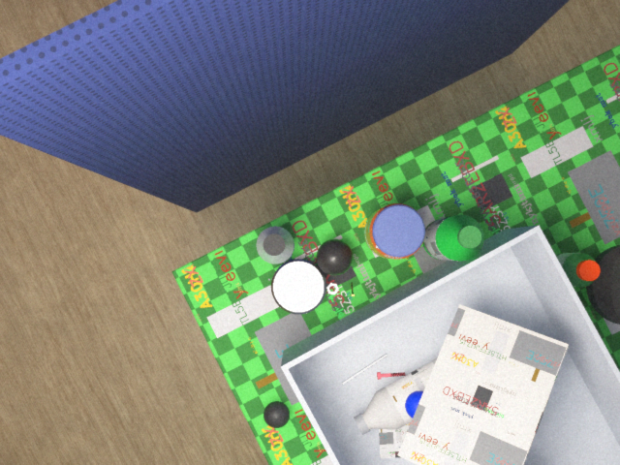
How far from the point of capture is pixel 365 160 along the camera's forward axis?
6.976ft

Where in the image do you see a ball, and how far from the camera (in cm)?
[276,415], 115.2 cm

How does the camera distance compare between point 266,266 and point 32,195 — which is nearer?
point 266,266

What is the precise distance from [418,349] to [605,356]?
28.4cm

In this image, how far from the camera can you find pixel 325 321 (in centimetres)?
119.7

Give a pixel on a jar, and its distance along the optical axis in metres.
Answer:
[394,232], 1.090 metres

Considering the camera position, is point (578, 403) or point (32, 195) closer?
point (578, 403)

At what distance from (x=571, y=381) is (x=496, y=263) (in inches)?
8.65

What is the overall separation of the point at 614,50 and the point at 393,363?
61.2cm

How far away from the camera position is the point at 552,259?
103.5 cm

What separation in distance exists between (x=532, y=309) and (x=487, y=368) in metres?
0.189

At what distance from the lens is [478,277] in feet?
3.937

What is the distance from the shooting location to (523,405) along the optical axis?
1026 mm

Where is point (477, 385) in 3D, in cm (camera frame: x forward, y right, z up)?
(105.4, 23.2, -21.2)

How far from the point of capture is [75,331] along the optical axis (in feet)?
6.891

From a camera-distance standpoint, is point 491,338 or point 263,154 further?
point 263,154

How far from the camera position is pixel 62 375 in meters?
2.097

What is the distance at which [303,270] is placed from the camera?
1.164 m

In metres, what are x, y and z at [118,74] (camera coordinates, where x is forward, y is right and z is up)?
(0.718, -0.181, 0.150)
